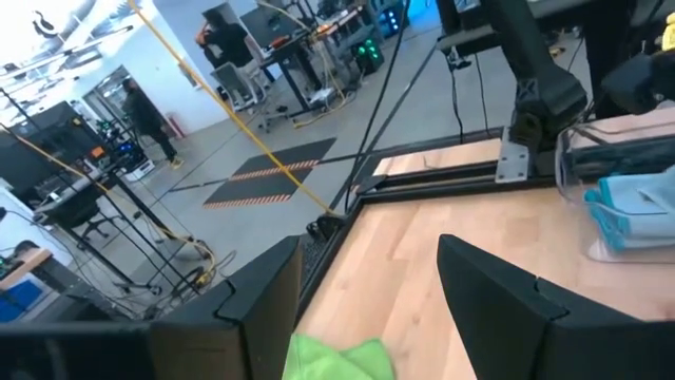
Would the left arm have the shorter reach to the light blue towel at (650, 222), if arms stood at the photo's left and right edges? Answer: no
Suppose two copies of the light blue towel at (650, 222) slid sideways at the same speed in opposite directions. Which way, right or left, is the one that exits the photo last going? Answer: left
